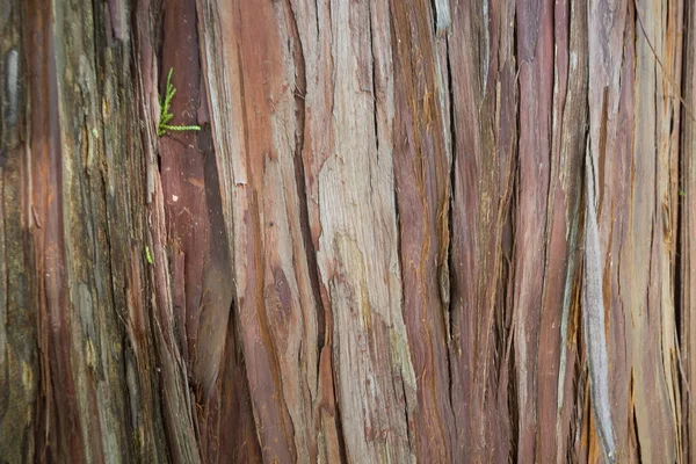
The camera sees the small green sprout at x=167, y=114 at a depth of 411 mm.
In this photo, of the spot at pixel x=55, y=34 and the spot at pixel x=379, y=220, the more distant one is the spot at pixel x=379, y=220.
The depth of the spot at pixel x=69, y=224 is 372 mm.
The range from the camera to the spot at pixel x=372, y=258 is 423 mm.
